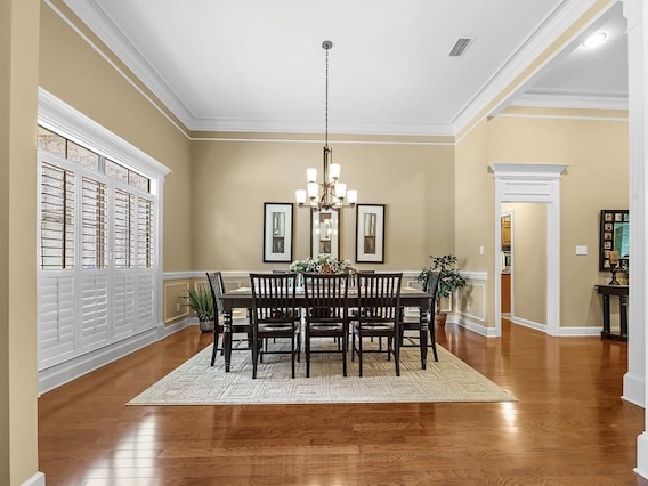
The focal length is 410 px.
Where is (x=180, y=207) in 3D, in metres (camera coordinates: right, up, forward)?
(-2.16, 0.54, 6.22)

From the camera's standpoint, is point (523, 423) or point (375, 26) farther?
point (375, 26)

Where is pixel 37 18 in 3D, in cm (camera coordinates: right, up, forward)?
(-122, 96, 177)

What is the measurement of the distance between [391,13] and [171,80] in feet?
9.61

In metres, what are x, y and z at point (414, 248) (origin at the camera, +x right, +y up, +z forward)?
(1.51, -0.08, 6.76)

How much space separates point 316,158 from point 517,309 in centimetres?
420

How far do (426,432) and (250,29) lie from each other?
3779 millimetres

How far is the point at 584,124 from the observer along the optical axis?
5.72 metres

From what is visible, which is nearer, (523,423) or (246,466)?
(246,466)

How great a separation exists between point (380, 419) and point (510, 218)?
232 inches

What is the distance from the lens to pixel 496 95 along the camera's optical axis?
5.19 meters

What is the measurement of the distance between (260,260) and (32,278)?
4943 mm

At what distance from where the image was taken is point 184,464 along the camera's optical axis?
209cm

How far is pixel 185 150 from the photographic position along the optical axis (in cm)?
642

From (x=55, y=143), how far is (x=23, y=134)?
202 centimetres

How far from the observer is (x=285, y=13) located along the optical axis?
3.69 m

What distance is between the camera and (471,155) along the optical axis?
6.15 metres

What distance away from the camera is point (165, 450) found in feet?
7.39

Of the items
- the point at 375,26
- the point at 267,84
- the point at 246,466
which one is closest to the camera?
the point at 246,466

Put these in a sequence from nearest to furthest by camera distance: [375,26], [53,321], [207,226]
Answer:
[53,321]
[375,26]
[207,226]

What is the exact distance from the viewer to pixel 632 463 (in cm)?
207

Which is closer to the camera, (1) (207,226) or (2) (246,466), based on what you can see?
(2) (246,466)

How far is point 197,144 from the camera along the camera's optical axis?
669cm
